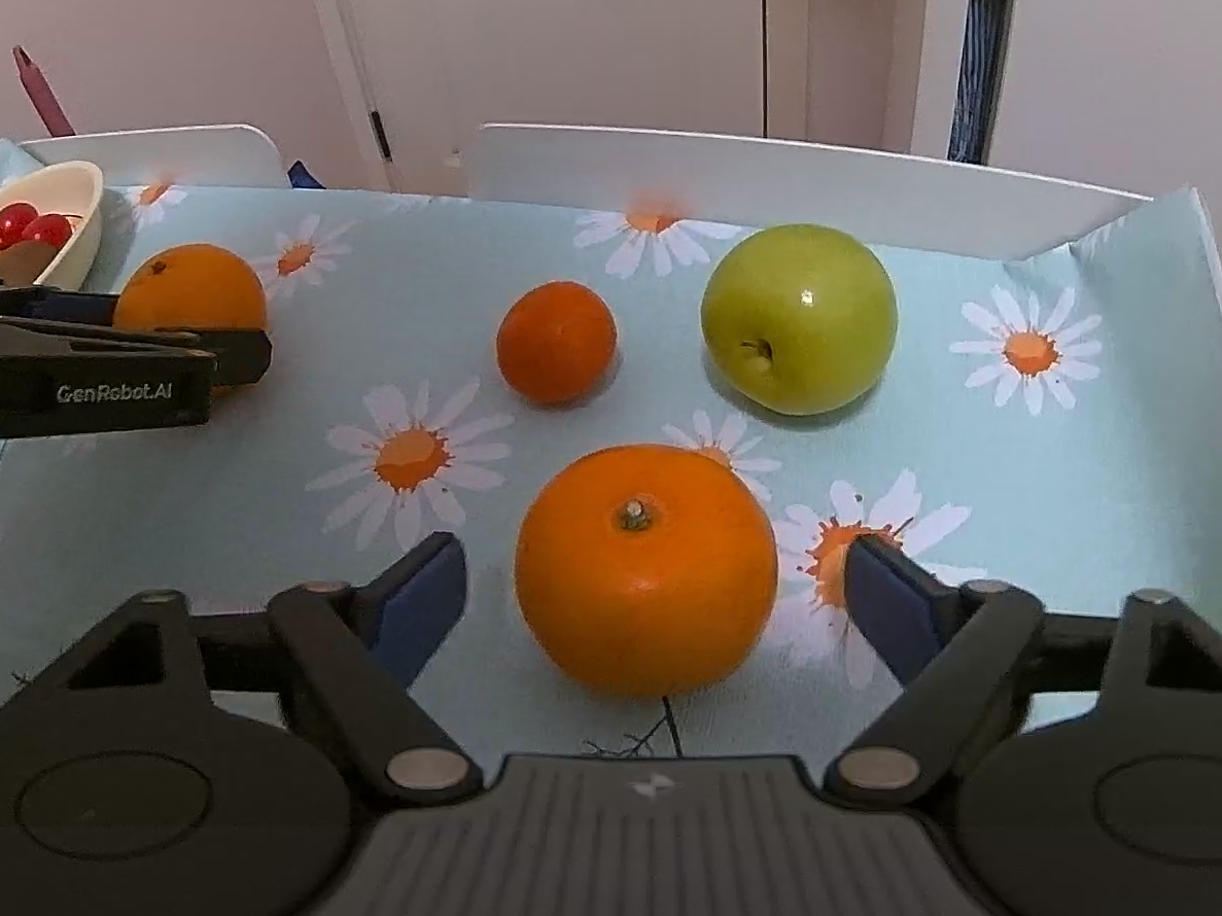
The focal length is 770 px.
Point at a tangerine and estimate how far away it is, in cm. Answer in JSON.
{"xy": [648, 556], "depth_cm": 15.0}
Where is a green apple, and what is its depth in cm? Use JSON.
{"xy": [796, 305], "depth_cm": 19.7}
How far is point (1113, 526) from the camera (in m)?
0.183
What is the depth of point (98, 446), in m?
0.239
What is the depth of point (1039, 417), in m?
0.215
